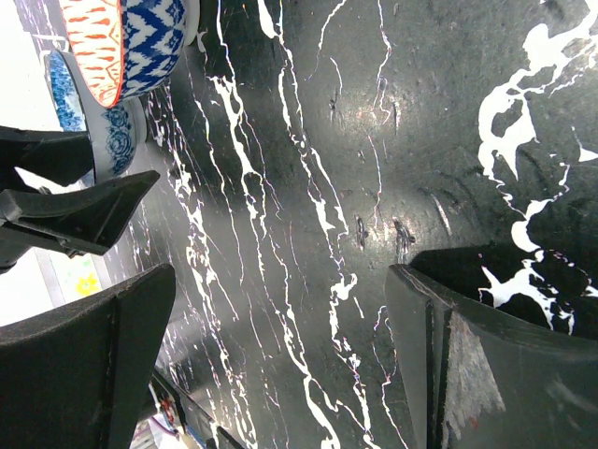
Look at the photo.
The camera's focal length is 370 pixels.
The range from the camera to the spot at (185, 168) is 29.4 centimetres.
Of the two, the spot at (220, 297) and the spot at (413, 239), the farther is the spot at (220, 297).
The spot at (221, 137) lies at roughly 23.7 centimetres from the camera.
The 3D distance between the spot at (386, 108) and the spot at (221, 137) comes to 13.1 centimetres.
